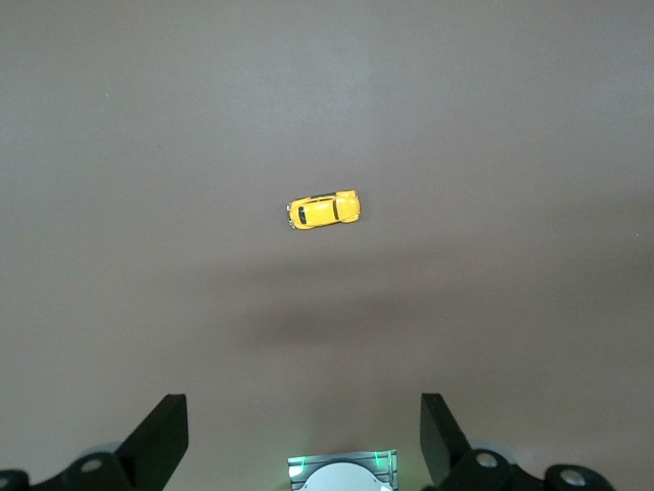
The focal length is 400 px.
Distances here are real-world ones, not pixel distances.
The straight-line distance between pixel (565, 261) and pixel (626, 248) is 10.1cm.
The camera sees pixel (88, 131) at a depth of 57.5cm.
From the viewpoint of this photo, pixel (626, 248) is 63.4cm away.
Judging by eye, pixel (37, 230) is 60.5cm from the camera.
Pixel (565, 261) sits 63.6cm from the camera.
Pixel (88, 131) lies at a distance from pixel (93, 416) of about 47.7cm.
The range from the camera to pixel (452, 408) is 69.2cm.
